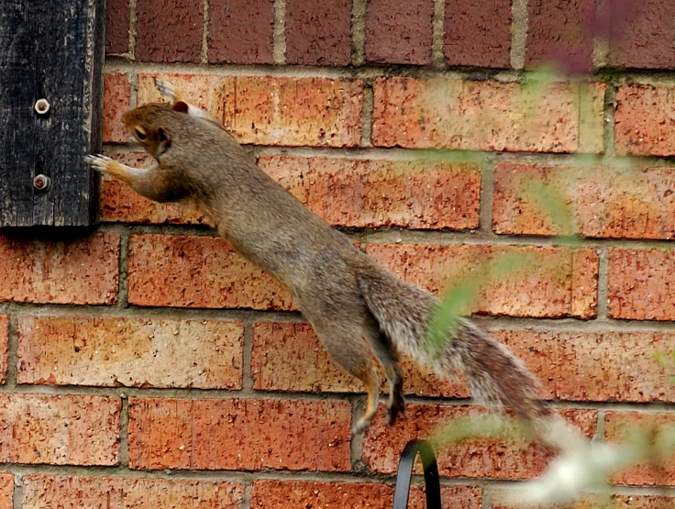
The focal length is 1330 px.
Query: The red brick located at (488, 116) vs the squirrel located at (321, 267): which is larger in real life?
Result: the squirrel
